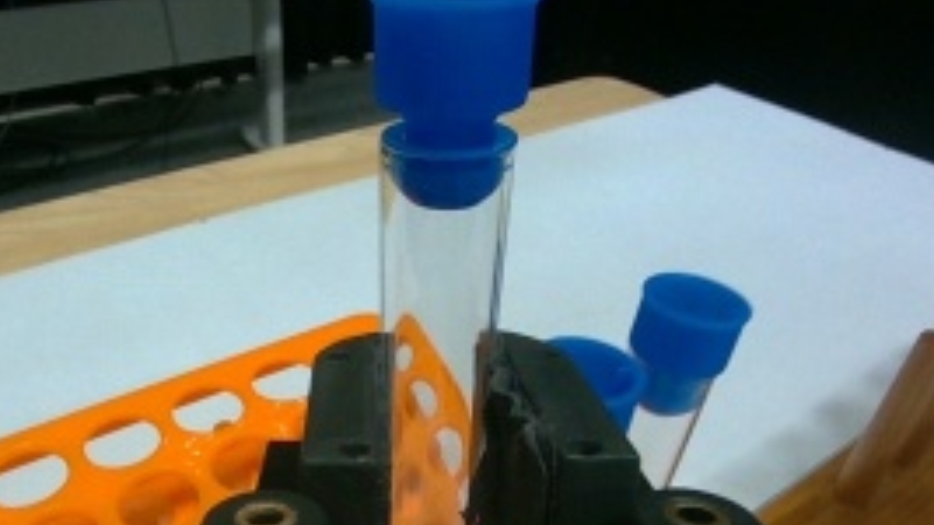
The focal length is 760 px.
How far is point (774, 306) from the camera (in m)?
0.329
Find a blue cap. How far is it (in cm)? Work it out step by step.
Position in the image: (694, 313)
Edge pixels: (667, 411), (704, 276)
Apparent span = sqrt((704 - 667)^2 + (411 - 276)^2) = 140 px
Real span ≈ 2.2 cm
Depth = focal length * real span / apparent span = 760 * 2.2 / 140 = 11.9 cm
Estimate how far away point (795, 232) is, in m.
0.382
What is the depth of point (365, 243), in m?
0.354
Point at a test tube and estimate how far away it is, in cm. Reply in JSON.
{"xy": [453, 26], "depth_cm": 5.7}
